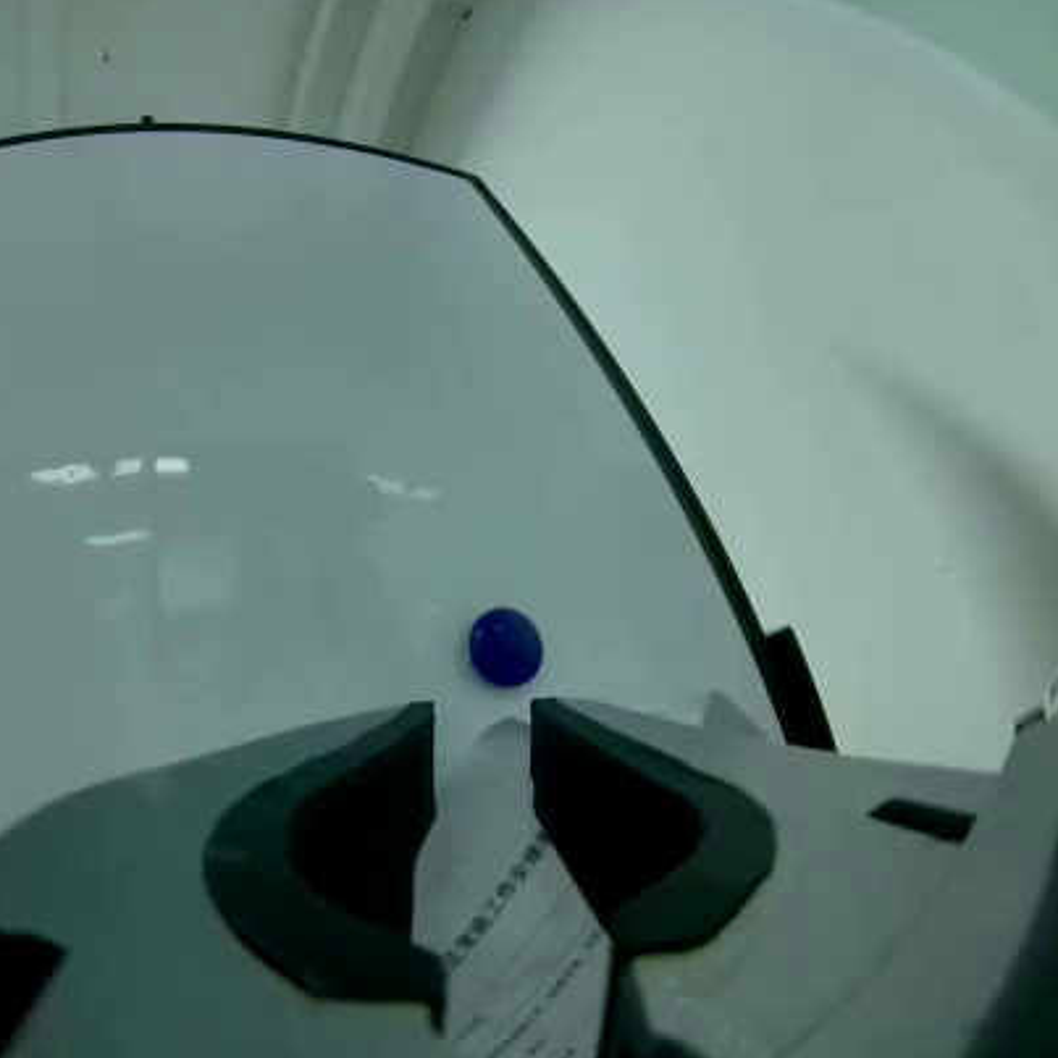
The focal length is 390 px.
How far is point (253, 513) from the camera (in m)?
0.131
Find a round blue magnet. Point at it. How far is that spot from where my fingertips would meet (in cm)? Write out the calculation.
Where the fingertips would meet: at (502, 693), depth ≈ 11.0 cm
Round blue magnet: at (505, 649), depth ≈ 13.9 cm
Ahead = object depth − fingertip depth = 13.9 − 11.0 = 2.9 cm
Right of the fingertips ≈ 0.3 cm
Down from the fingertips ≈ -0.3 cm
Straight-line distance = √(ahead² + right² + down²) = √(2.9² + 0.3² + (-0.3)²) = 2.9 cm
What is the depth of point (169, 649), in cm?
10.0
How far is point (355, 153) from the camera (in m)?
0.328
